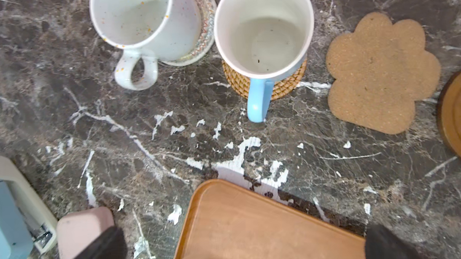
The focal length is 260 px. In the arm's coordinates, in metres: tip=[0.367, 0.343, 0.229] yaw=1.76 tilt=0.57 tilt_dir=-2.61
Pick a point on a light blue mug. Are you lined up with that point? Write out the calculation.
Light blue mug: at (251, 1)
Spot straight below the gripper: (280, 152)
Gap right in the picture ~ -0.018 m
Gap up in the picture ~ 0.143 m
Picture right, in the arm's axes = (cos(yaw), sin(yaw)) = (cos(1.76), sin(1.76)) = (-0.188, 0.982)
Picture up, in the arm's axes = (-sin(yaw), cos(yaw)) = (-0.982, -0.188)
Move = gap right * picture right + gap up * picture up = -0.018 * (-0.188, 0.982) + 0.143 * (-0.982, -0.188) = (-0.137, -0.045) m
Target = tip + move = (0.367, 0.343) + (-0.137, -0.045) = (0.230, 0.298) m
Distance to move = sqrt((-0.137)**2 + (-0.045)**2) = 0.144 m
Lined up (within 0.02 m)? 0.144 >= 0.02, so no
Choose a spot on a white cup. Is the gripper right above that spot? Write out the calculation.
White cup: at (132, 18)
Spot straight below the gripper: (280, 152)
Gap right in the picture ~ -0.173 m
Gap up in the picture ~ 0.152 m
Picture right, in the arm's axes = (cos(yaw), sin(yaw)) = (cos(1.76), sin(1.76)) = (-0.188, 0.982)
Picture up, in the arm's axes = (-sin(yaw), cos(yaw)) = (-0.982, -0.188)
Move = gap right * picture right + gap up * picture up = -0.173 * (-0.188, 0.982) + 0.152 * (-0.982, -0.188) = (-0.117, -0.198) m
Target = tip + move = (0.367, 0.343) + (-0.117, -0.198) = (0.250, 0.145) m
Distance to move = sqrt((-0.117)**2 + (-0.198)**2) = 0.230 m
Lined up (within 0.02 m)? 0.230 >= 0.02, so no
